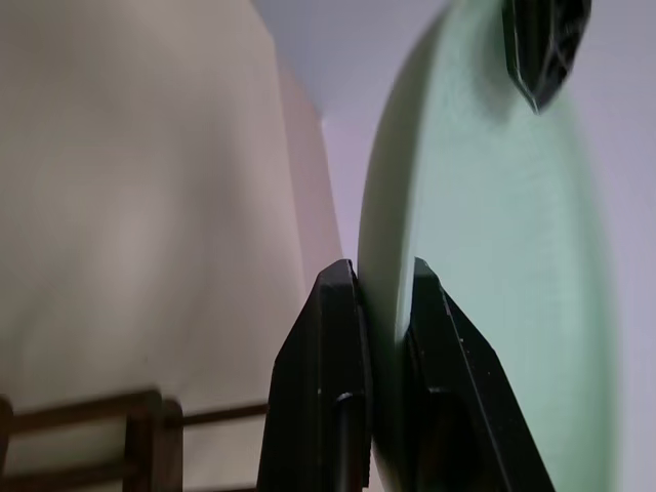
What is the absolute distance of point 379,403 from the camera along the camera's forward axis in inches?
2.62

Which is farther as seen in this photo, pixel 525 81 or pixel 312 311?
pixel 525 81

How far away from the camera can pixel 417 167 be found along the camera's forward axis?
0.224 ft

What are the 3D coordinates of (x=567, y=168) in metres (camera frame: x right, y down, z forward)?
(0.114, -0.036, 0.189)

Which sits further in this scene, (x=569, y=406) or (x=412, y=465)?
(x=569, y=406)

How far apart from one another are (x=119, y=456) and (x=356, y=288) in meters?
0.193

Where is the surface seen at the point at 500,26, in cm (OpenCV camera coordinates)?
(5.9, -7.3, 13.3)

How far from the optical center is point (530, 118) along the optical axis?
0.165m

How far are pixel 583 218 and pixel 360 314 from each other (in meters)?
0.181

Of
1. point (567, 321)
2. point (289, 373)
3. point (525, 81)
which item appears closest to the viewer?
point (289, 373)

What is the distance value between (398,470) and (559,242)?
0.168 meters

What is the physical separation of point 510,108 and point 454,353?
0.126 m

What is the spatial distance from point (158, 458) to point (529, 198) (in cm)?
21.9

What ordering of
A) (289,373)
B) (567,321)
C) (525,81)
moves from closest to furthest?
(289,373) → (525,81) → (567,321)

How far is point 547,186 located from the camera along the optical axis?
7.28 inches

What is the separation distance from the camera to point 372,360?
6.9 centimetres

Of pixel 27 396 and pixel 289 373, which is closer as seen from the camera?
pixel 289 373

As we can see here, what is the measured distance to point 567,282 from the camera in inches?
7.71

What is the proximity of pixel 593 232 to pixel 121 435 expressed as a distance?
263 millimetres

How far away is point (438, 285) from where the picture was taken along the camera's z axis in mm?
72

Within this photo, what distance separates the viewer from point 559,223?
193 millimetres

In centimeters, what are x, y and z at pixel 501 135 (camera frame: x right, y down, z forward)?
(6.9, -4.3, 15.6)

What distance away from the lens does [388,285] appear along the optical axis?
6.9cm
